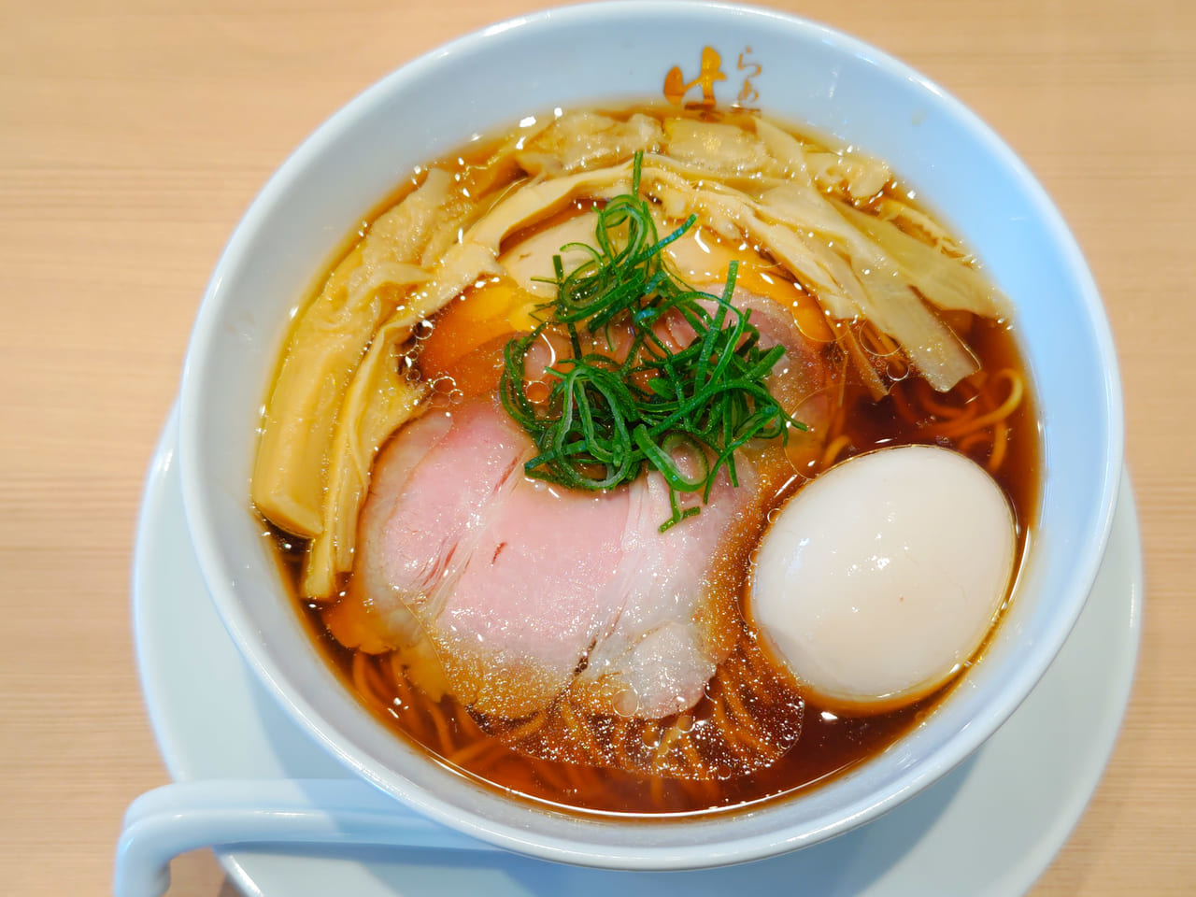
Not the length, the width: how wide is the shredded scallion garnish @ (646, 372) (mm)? About 57 millimetres
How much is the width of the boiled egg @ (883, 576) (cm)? About 5 centimetres
